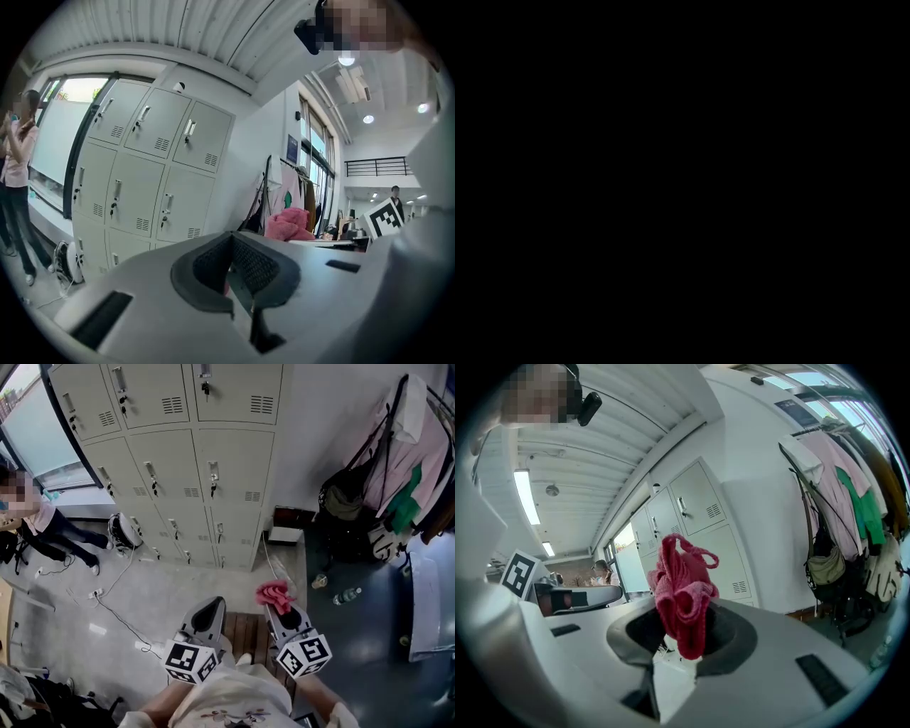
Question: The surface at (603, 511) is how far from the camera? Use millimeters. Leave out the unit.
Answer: 1928

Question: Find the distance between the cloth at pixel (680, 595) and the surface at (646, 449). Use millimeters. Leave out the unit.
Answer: 1664

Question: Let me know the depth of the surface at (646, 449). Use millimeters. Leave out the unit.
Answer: 1077

